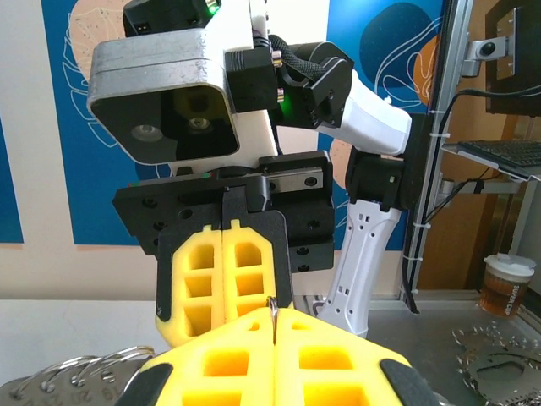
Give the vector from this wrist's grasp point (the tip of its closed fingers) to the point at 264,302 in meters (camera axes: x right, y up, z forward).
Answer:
(-0.004, 0.000, 0.024)

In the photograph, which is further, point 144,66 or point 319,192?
point 319,192

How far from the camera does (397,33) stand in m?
0.653

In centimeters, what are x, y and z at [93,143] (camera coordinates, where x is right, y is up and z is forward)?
(-37.3, 12.4, 69.3)

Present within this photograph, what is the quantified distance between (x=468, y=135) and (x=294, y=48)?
831mm

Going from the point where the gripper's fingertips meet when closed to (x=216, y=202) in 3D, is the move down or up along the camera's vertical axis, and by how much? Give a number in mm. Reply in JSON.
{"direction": "up", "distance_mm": 35}

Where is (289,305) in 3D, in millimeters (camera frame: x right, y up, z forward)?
(6, -36, 116)

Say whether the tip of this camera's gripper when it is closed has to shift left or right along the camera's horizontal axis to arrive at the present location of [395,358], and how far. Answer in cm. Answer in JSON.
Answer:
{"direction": "right", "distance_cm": 2.3}

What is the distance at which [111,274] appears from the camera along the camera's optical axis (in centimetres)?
77.9

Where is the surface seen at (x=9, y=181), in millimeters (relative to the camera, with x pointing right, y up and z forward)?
(-562, 45, 708)

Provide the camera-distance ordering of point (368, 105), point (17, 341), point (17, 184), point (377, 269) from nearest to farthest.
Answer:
1. point (368, 105)
2. point (377, 269)
3. point (17, 341)
4. point (17, 184)

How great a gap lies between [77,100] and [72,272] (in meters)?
0.394

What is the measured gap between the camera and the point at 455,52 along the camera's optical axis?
2.097 feet

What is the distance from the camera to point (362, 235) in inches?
17.96

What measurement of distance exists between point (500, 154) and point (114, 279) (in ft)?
2.810

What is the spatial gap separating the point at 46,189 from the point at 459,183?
2.966ft

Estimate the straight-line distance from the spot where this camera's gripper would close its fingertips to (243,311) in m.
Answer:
0.026

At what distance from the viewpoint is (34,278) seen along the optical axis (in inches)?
30.43

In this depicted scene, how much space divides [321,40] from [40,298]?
2.830 ft

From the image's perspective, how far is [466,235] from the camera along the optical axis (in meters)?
1.012

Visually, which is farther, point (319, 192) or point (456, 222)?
point (456, 222)

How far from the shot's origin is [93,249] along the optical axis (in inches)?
29.91

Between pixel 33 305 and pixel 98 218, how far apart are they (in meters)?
0.242

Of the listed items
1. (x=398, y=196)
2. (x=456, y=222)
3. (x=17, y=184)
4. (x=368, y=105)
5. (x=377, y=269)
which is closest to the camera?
(x=368, y=105)

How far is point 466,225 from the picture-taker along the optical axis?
3.283ft

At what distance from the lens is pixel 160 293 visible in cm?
12.2
